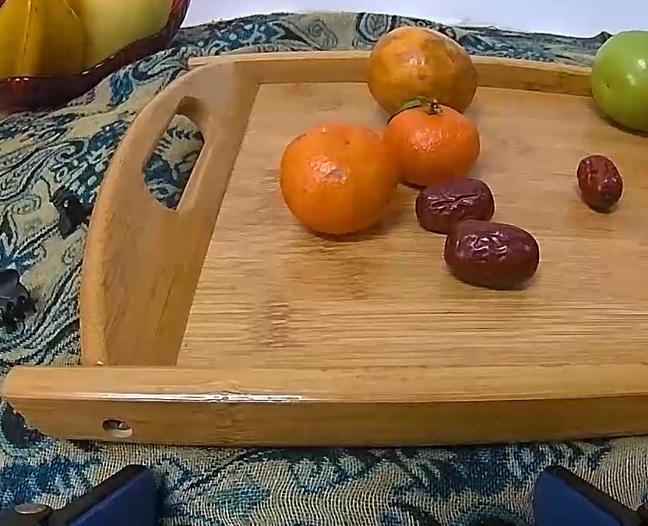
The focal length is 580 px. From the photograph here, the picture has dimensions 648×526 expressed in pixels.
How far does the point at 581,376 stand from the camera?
0.14 m

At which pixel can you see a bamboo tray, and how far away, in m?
(508, 326), 0.176 m

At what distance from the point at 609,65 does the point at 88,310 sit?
28.0cm

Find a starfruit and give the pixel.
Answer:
(34, 30)

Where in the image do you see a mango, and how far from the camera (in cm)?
(124,7), 38.3 cm

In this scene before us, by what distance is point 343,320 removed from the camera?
18.0cm

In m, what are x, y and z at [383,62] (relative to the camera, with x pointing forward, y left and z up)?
(0.261, -0.027, 0.095)

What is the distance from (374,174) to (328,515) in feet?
0.37

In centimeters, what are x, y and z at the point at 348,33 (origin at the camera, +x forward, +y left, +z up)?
(43.8, -1.8, 18.4)

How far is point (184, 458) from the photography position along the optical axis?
0.15 metres

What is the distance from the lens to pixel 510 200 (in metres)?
0.23

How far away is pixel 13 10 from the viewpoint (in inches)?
13.15

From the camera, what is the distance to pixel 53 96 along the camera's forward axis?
390 millimetres

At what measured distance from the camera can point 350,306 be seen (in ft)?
0.60

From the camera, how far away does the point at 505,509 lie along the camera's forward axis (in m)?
0.14

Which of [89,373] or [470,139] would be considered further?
[470,139]

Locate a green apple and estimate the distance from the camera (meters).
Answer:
(642,78), 0.266 meters

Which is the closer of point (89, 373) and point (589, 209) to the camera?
point (89, 373)

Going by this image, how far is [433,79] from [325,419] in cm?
17.6

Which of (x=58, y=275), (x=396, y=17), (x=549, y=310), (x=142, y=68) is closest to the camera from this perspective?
(x=549, y=310)

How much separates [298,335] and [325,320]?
0.41 inches
